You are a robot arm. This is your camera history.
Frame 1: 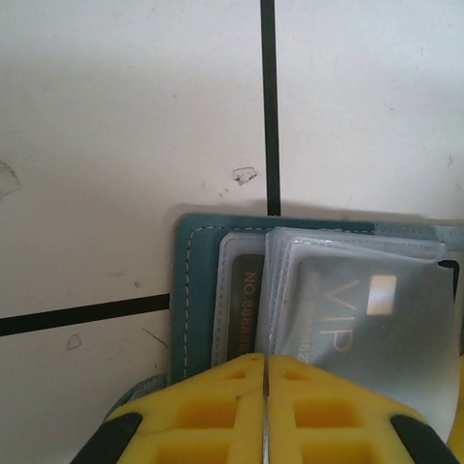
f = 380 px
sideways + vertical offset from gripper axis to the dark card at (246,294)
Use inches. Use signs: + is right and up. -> -0.2, 0.6
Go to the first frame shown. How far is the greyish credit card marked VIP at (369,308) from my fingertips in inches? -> 1.2
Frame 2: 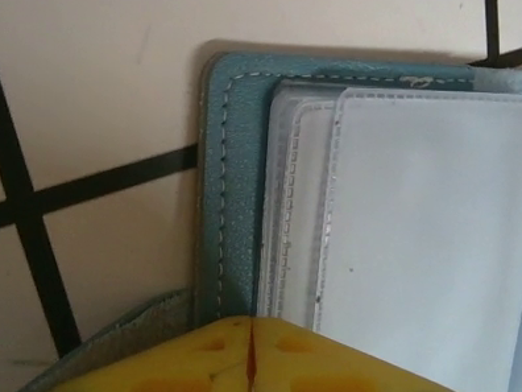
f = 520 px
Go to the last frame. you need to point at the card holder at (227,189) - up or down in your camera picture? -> up
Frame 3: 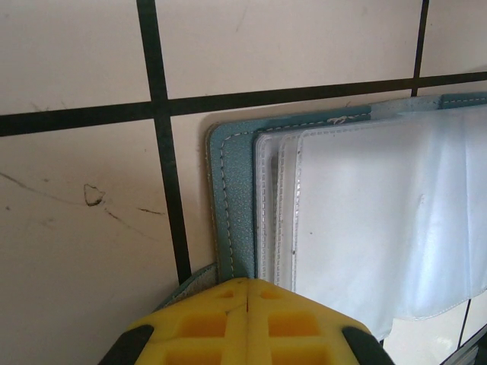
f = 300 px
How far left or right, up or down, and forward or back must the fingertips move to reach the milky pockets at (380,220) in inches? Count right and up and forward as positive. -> 2.0, 0.4, 1.0
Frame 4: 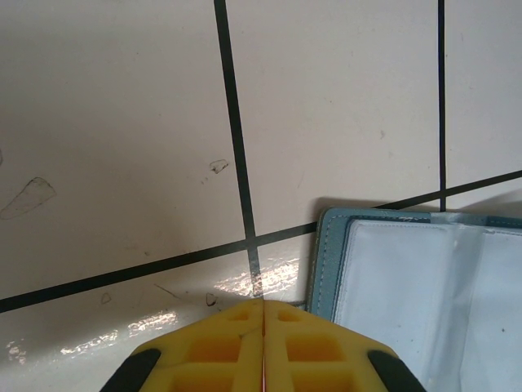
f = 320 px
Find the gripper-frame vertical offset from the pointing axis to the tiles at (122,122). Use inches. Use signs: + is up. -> 1.9
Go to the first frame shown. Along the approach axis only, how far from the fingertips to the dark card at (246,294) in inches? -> 0.5
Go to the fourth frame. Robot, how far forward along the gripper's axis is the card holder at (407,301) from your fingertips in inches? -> 1.7
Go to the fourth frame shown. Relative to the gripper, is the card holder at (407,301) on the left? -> No.
